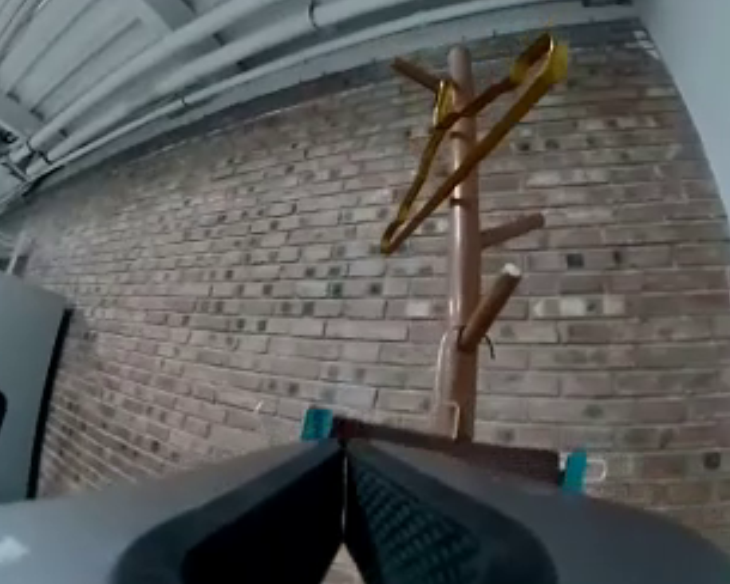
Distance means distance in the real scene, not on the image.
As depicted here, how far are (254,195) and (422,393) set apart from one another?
926 mm

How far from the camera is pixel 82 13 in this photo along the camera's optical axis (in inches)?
50.53

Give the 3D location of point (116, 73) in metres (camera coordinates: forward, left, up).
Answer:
(1.321, 1.179, 1.036)

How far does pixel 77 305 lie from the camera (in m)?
1.582

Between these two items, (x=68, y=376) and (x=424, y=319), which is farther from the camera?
(x=68, y=376)

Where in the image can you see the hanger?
(470, 137)

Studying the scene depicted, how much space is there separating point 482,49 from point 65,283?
2391 mm

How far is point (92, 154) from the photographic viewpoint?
212.2 cm

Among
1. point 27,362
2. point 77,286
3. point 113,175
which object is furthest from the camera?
point 113,175

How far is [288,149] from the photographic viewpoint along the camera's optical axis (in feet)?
4.250

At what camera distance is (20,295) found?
1.296 m

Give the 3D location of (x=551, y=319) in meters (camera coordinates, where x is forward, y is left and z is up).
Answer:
(0.779, -0.425, -0.066)

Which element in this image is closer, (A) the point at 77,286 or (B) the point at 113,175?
(A) the point at 77,286

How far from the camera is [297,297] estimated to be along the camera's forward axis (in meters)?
1.058

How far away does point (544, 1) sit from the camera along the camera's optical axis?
958mm

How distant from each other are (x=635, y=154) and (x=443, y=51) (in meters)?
0.770

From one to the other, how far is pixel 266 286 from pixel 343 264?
27.0 centimetres

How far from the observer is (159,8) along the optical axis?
1.199m
